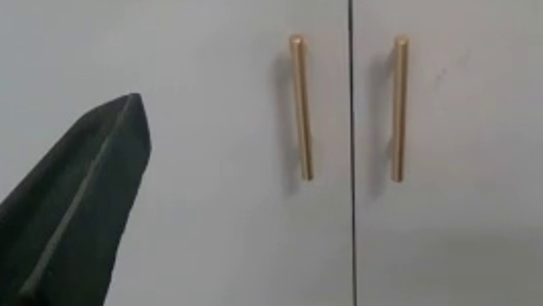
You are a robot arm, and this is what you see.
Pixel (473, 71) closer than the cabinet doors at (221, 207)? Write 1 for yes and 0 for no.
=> 1
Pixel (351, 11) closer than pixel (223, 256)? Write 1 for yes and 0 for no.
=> 1
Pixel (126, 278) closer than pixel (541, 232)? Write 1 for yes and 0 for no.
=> 0
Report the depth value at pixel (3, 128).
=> approx. 648 mm
